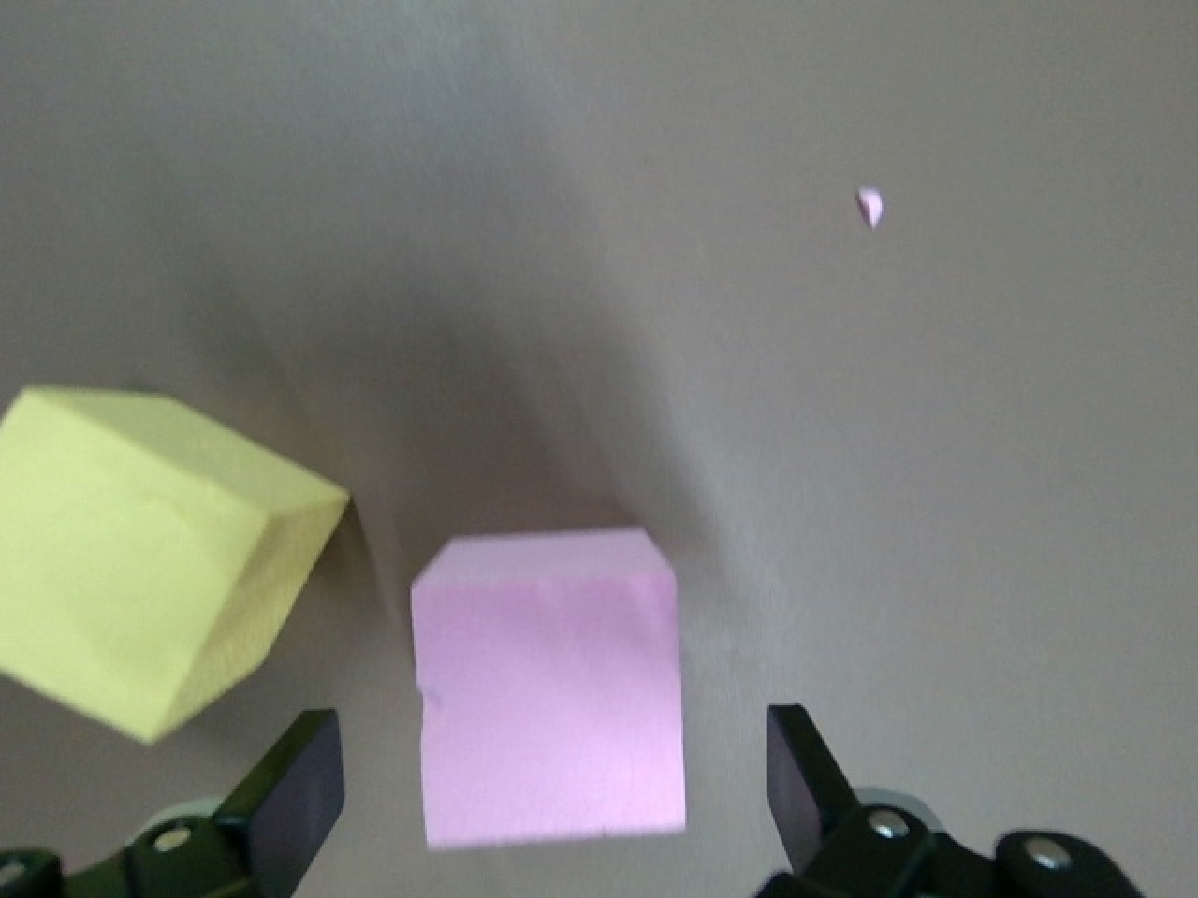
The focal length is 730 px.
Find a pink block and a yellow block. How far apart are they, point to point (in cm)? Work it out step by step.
Pink block: at (547, 711), depth ≈ 16.6 cm
Yellow block: at (152, 550), depth ≈ 16.2 cm
Gap across the image ≈ 9.7 cm
Depth gap = 16.6 − 16.2 = 0.4 cm
Total distance = √(gap across the image² + depth gap²) = √(9.7² + 0.4²) = 9.7 cm
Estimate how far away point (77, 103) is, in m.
0.21
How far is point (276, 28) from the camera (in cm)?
21.1
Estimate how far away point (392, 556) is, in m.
0.22
